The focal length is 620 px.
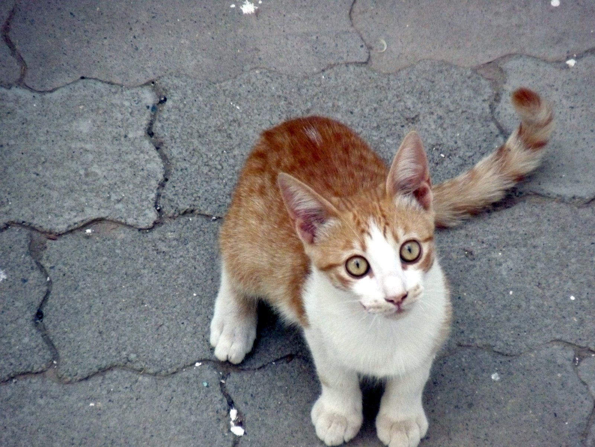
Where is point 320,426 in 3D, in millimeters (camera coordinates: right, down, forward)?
(81, 705, 2174)

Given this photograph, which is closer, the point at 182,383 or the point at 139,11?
the point at 182,383

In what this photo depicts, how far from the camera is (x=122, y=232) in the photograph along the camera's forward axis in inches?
106

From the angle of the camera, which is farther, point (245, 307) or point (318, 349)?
point (245, 307)

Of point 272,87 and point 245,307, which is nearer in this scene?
point 245,307

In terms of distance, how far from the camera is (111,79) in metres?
3.10

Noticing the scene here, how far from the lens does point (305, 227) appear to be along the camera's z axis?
1.85 metres

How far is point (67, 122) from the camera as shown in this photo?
2955 millimetres

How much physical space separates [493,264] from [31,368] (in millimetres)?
1864

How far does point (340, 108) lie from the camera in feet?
9.98

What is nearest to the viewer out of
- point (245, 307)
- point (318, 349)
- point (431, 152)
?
point (318, 349)

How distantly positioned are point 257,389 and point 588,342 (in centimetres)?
127

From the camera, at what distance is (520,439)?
2.18m

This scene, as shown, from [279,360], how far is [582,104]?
1.91 meters

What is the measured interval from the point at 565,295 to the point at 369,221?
3.78ft

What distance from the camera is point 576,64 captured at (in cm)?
313

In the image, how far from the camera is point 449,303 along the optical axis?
2047mm

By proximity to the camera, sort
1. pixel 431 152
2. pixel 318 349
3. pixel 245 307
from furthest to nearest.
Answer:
pixel 431 152, pixel 245 307, pixel 318 349

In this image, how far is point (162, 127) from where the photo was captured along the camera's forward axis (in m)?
2.96

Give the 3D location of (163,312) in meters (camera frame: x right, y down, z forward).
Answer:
(-0.54, 0.36, 2.51)

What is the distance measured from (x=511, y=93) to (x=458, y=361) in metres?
1.40

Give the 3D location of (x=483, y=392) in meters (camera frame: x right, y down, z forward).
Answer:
(0.68, 0.62, 2.29)

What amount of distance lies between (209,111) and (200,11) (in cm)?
68
